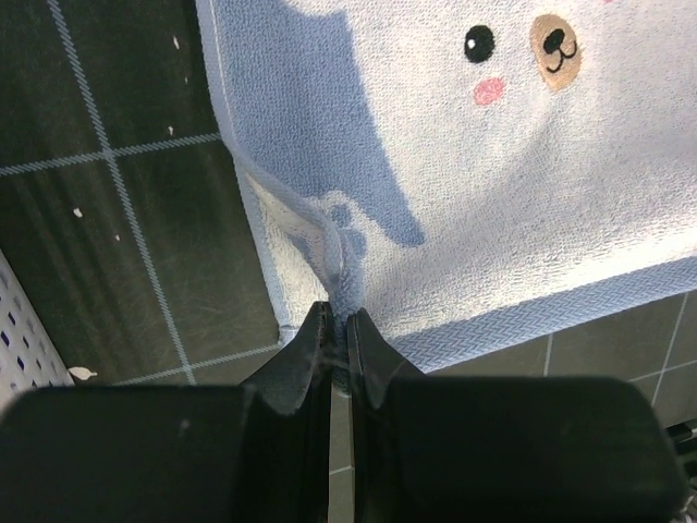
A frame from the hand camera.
depth reading for the spot at pixel <371, 73> (millimeters):
160
camera range to the spot at pixel <296, 62> (millimeters):
152
3D dist the spot at pixel <296, 62> to the spot at pixel <606, 113> (millimeters):
138
3D distance between the spot at pixel <297, 234> and the spot at pixel <524, 393> (millimeters):
140
depth of the spot at pixel <297, 234> (millimeters):
168
viewer distance to the spot at pixel <245, 235> (millimeters):
192
